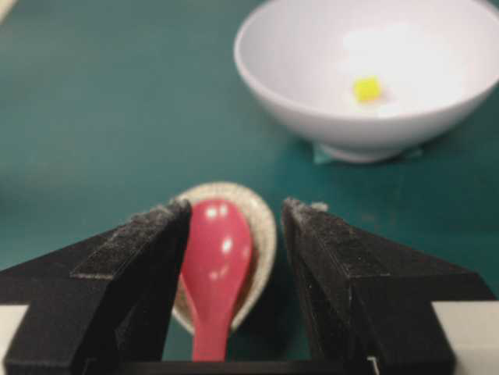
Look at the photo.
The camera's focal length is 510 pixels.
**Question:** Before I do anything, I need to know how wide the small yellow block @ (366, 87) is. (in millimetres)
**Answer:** 16

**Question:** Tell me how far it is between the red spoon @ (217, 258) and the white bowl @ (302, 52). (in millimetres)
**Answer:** 179

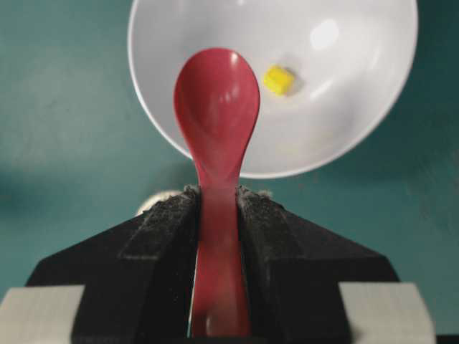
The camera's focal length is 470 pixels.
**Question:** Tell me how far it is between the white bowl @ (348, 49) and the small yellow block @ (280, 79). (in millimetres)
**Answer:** 44

